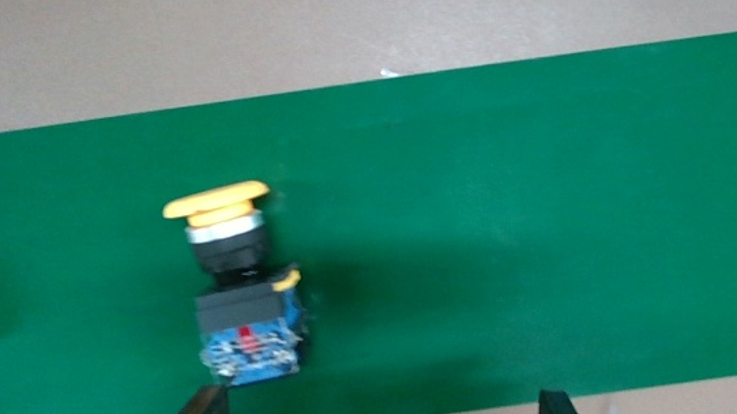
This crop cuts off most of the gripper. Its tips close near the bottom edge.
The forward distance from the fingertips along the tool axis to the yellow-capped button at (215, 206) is 53 mm.
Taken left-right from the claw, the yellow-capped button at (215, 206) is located 71 mm to the left.
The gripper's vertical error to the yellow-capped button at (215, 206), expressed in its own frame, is 56 mm up.
